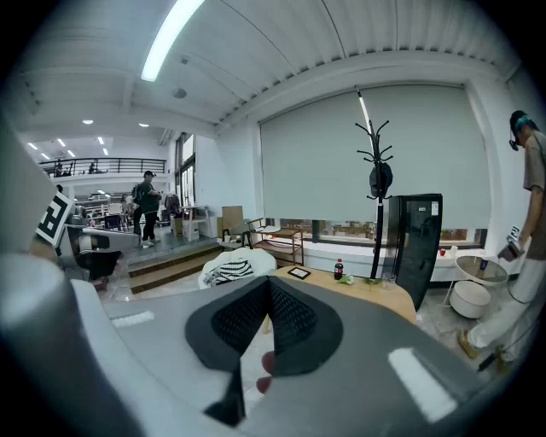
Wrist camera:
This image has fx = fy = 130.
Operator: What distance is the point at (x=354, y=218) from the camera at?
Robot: 1.41 metres
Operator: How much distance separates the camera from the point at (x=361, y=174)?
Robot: 1.30 metres
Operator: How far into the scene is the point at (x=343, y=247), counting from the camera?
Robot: 1.51 metres
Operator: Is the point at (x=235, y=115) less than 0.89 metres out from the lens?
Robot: no
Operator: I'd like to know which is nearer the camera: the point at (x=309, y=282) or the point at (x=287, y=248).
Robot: the point at (x=309, y=282)
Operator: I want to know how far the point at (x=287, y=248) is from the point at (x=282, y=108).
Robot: 2.10 metres
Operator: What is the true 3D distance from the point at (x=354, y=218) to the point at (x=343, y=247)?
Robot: 0.40 metres
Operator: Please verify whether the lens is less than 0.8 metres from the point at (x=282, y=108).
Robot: no
